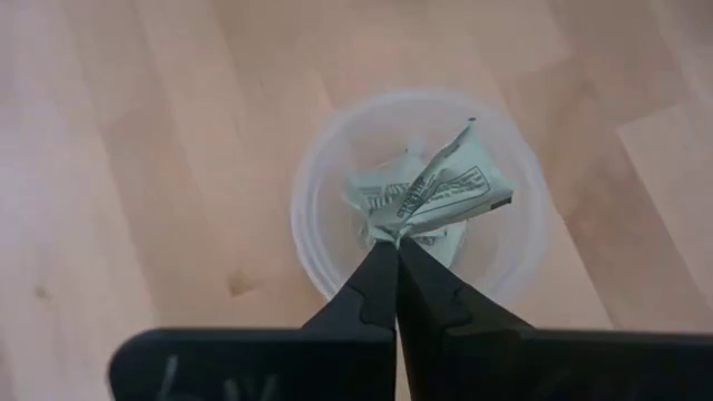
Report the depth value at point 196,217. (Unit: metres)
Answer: Approx. 0.216 meters
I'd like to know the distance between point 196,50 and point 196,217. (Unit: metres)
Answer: Approx. 0.107 meters
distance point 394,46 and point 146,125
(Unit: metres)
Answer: Approx. 0.162 meters
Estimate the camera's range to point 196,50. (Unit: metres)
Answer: Approx. 0.230 meters
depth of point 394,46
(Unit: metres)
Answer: Approx. 0.219 meters
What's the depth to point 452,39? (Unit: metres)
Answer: Approx. 0.217 meters
